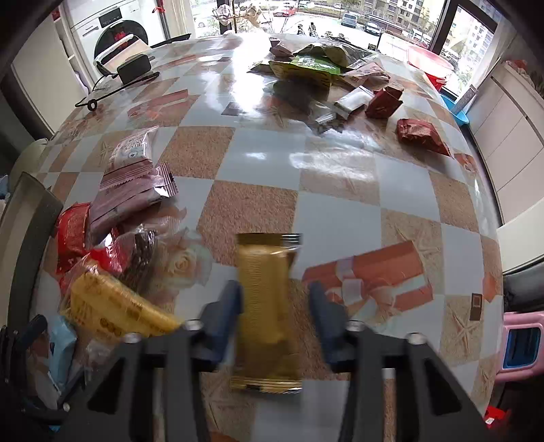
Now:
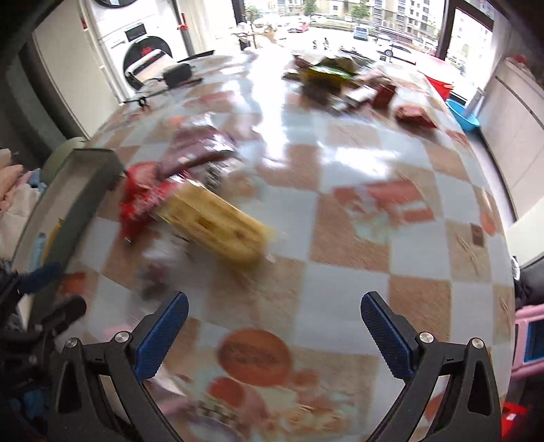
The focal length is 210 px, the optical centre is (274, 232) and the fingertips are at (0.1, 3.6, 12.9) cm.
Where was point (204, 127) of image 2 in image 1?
[137, 160]
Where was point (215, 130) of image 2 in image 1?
[149, 164]
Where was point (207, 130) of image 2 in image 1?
[140, 165]
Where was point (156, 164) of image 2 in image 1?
[88, 210]
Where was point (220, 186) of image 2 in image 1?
[149, 263]
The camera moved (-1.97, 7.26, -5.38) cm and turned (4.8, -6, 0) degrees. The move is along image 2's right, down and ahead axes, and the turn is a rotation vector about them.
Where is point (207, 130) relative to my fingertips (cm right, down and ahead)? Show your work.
In image 1: (140, 165)
Lens distortion: too large to triangulate
Depth by eye ≈ 21.3 cm
Right of the camera ≈ -7.7 cm
Down from the camera ≈ -11.8 cm
Offset = (right, down, depth) - fingertips = (-7.7, -11.8, 21.3) - (0.1, 3.6, 12.9) = (-7.8, -15.4, 8.4) cm
Between the fingers? no
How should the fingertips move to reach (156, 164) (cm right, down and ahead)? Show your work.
In image 1: (88, 210)
Lens distortion: too large to triangulate
Depth by eye ≈ 20.7 cm
Right of the camera ≈ -13.6 cm
Down from the camera ≈ -7.8 cm
Offset = (right, down, depth) - fingertips = (-13.6, -7.8, 20.7) - (0.1, 3.6, 12.9) = (-13.7, -11.4, 7.8) cm
Between the fingers? no
